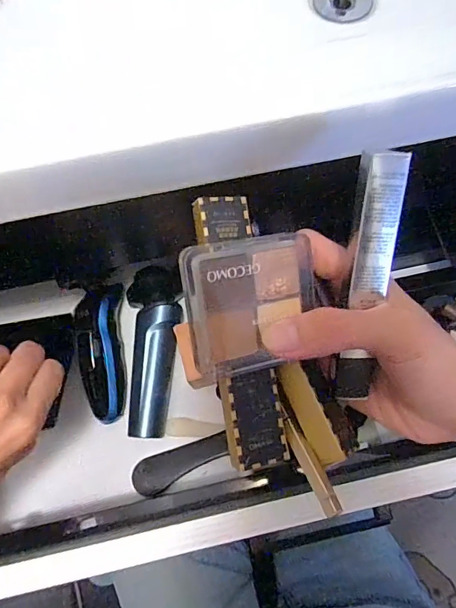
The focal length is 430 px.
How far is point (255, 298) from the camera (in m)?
0.197
